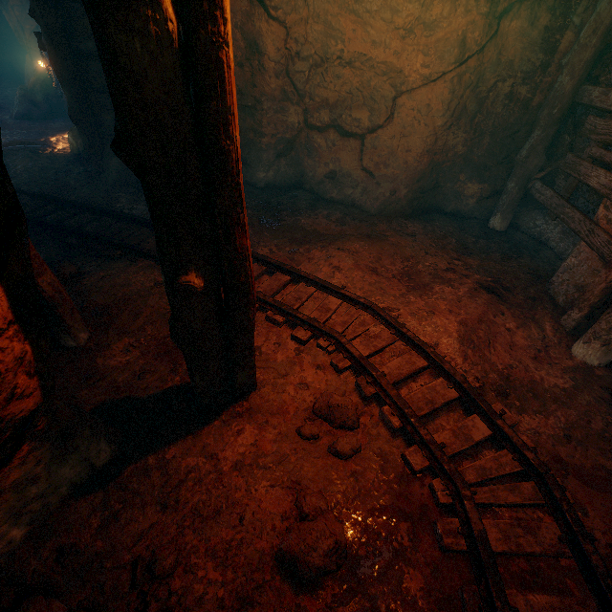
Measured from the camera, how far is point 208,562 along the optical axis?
192 centimetres

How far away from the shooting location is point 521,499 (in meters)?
2.31

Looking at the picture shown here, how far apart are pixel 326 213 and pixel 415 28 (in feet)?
9.96

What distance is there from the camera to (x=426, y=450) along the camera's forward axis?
250cm

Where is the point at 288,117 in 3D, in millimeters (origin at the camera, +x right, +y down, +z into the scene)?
(-343, -3667, 5941)

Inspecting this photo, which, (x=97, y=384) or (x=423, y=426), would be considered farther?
(x=97, y=384)

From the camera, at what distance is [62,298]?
114 inches

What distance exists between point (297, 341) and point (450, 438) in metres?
1.74

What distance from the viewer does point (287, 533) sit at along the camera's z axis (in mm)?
1962

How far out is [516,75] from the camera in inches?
195

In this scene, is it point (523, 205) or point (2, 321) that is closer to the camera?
point (2, 321)

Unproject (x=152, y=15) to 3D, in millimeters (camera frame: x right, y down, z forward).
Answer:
(-553, -1046, 1103)

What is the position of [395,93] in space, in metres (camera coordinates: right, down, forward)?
(1.51, -3.60, 5.18)

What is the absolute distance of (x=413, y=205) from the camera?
6.01 m

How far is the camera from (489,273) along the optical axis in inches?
186

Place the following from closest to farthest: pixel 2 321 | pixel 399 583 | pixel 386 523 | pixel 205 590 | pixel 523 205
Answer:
pixel 2 321 < pixel 205 590 < pixel 399 583 < pixel 386 523 < pixel 523 205

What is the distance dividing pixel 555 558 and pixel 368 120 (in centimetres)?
622

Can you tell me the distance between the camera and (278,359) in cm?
326

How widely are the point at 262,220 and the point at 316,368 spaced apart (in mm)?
3574

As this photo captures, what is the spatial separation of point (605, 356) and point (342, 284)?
10.0ft

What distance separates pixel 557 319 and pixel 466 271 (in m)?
1.28

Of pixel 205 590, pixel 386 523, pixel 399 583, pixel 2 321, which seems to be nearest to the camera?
pixel 2 321

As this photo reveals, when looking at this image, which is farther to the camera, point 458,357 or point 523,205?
point 523,205
